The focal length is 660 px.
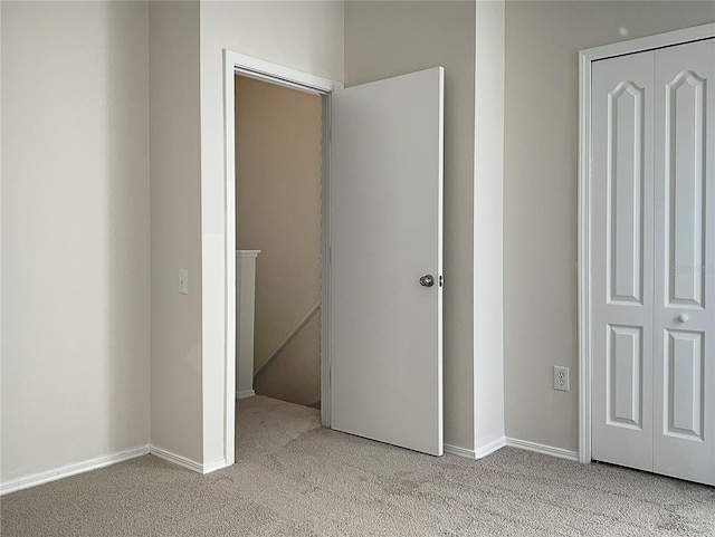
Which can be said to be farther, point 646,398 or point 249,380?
point 249,380

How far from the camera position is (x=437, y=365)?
3.29 m

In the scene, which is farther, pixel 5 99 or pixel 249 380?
pixel 249 380

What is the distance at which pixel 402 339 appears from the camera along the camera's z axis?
3422mm

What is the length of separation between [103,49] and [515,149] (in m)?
2.11

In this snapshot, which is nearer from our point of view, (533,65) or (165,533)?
(165,533)

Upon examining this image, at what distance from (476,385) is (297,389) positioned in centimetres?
230

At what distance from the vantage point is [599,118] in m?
3.15

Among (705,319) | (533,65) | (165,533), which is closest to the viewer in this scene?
(165,533)

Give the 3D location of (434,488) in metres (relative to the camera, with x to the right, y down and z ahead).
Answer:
(0.33, 0.96, 2.88)

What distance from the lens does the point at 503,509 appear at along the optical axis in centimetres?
264

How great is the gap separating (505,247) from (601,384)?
840 millimetres

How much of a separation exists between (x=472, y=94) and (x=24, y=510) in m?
2.72

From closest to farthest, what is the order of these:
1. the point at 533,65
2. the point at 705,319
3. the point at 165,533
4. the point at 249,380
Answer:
the point at 165,533
the point at 705,319
the point at 533,65
the point at 249,380

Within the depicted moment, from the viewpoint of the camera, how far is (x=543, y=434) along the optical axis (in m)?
3.38

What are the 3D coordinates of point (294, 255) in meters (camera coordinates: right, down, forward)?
(-0.50, -0.11, 5.28)

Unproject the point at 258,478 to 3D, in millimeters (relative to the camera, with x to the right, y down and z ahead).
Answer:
(-448, 952, 2994)

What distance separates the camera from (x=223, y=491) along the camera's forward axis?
2832 millimetres

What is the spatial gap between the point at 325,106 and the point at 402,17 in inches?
25.4

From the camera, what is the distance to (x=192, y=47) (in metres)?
3.06

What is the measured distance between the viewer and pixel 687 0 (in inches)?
114

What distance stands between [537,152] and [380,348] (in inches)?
51.5

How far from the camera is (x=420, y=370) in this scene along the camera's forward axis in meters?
3.35
